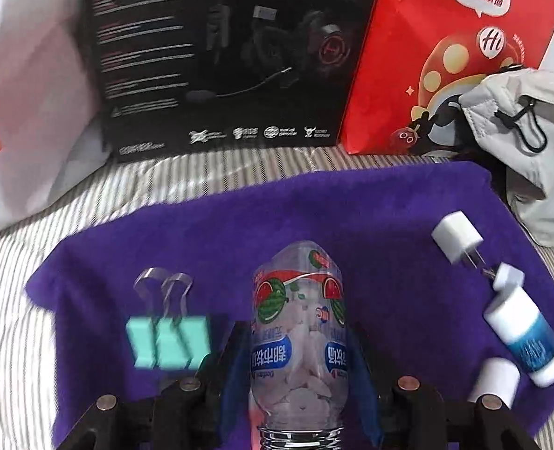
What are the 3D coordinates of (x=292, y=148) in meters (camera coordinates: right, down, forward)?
(0.014, -0.073, 0.264)

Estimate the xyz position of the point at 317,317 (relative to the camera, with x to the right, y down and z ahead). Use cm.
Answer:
(1.4, 3.2, 9.4)

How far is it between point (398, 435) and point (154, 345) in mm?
118

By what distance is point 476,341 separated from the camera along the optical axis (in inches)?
5.82

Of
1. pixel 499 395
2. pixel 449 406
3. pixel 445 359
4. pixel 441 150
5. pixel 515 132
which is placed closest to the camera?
pixel 449 406

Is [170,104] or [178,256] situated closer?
[178,256]

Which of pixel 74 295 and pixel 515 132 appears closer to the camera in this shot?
pixel 74 295

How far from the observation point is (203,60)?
18.2 cm

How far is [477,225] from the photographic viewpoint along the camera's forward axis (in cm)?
21.4

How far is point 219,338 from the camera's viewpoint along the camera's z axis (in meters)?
0.144

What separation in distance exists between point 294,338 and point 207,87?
0.631ft

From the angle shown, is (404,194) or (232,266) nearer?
(232,266)

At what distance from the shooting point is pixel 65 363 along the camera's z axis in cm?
9.8

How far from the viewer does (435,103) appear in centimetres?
21.4

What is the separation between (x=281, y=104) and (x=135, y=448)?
0.241 metres

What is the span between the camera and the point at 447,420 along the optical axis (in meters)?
0.055

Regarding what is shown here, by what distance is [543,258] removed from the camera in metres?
0.211

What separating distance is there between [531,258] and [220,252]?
0.244 m

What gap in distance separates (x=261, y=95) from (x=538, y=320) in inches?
10.45

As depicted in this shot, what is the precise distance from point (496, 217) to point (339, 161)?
15.5cm

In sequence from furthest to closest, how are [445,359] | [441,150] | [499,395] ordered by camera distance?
[441,150]
[445,359]
[499,395]

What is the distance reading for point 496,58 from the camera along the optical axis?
171 millimetres

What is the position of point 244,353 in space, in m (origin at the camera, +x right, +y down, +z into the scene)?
(-0.012, 0.046, 0.096)
